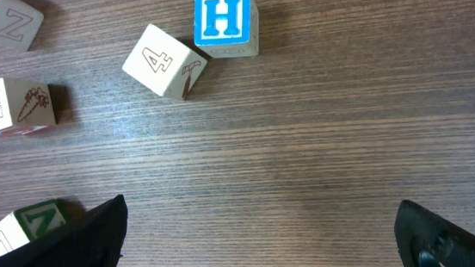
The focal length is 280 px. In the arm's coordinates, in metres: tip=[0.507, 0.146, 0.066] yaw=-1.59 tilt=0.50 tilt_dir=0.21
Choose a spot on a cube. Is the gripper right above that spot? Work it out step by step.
Cube: at (226, 9)
Going straight down, the gripper lands at: (276, 176)
Offset right in the picture ≈ -0.025 m
Offset up in the picture ≈ 0.091 m
Picture right, in the arm's axes = (cos(yaw), sin(yaw)) = (cos(-1.59), sin(-1.59)) = (-0.019, -1.000)
Picture up, in the arm's axes = (-sin(yaw), cos(yaw)) = (1.000, -0.019)
Move = offset right × picture right + offset up × picture up = -0.025 × (-0.019, -1.000) + 0.091 × (1.000, -0.019) = (0.091, 0.023) m
New position = tip + move = (0.507, 0.146) + (0.091, 0.023) = (0.598, 0.169) m
Length of the move = √(0.091² + 0.023²) = 0.094 m
Lined up (within 0.02 m)? 0.094 ≥ 0.02, so no
